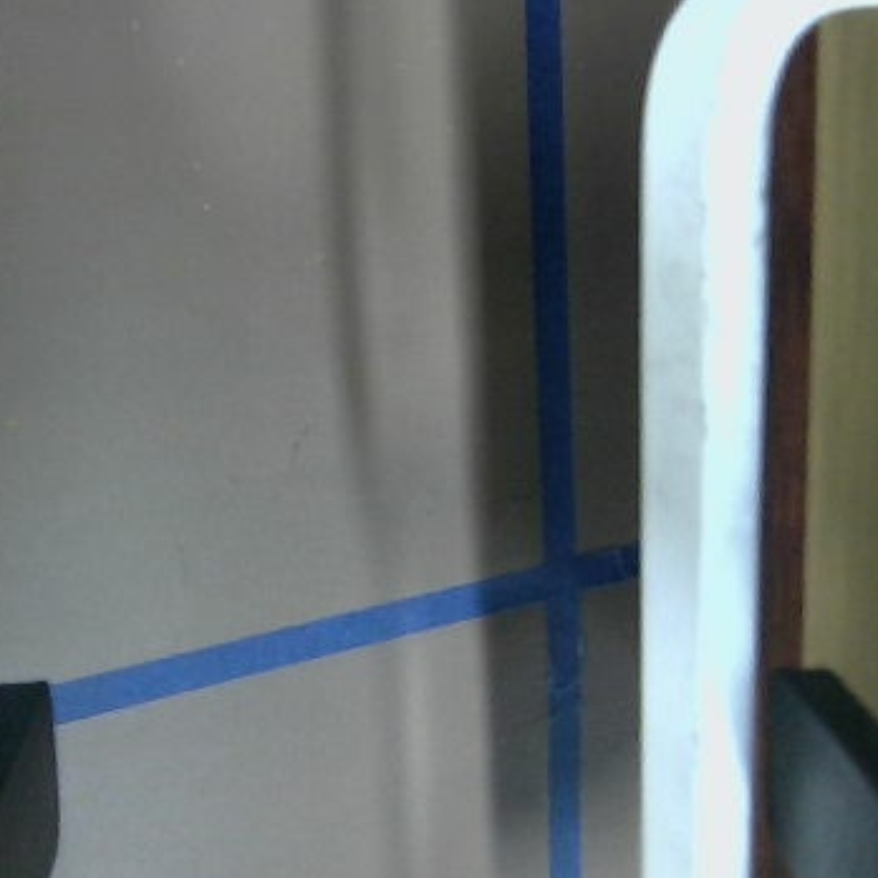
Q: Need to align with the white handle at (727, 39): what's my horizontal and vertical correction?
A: Right: 3.1 cm; up: 8.7 cm
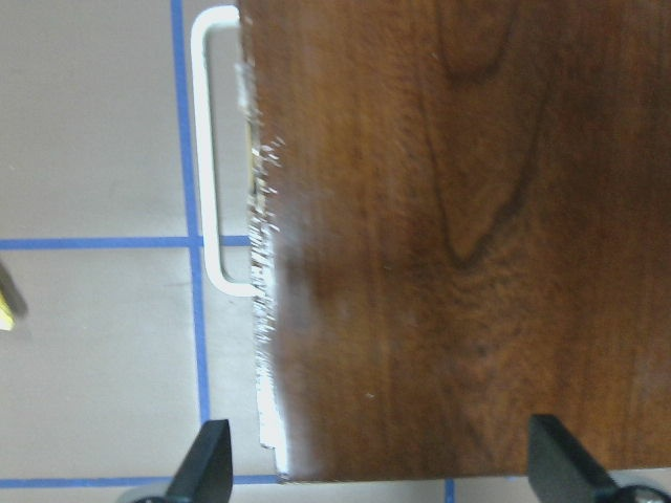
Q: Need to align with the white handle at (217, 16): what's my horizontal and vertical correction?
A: Left: 8.2 cm; up: 17.8 cm
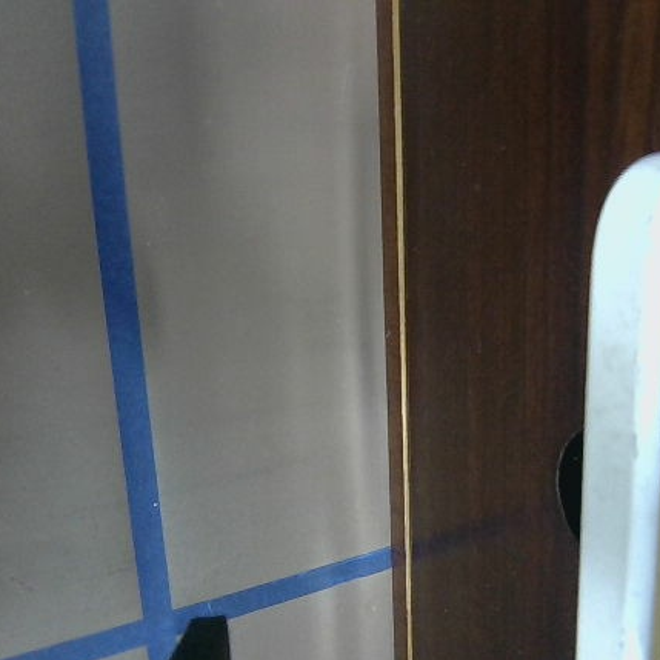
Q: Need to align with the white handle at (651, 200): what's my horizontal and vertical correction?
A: Right: 3.1 cm; up: 9.0 cm
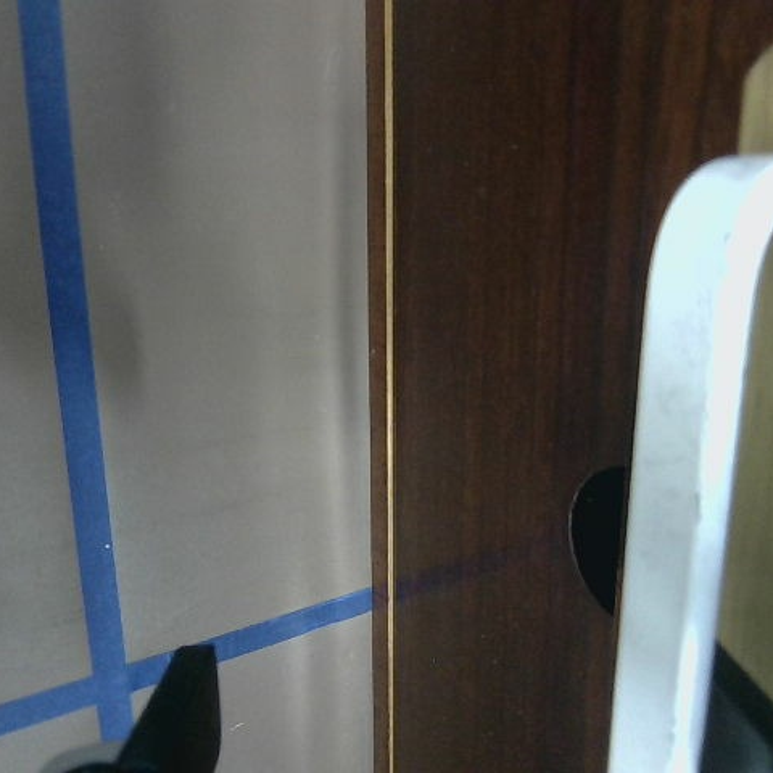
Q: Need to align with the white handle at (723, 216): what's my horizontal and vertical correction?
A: Right: 3.4 cm; up: 8.7 cm
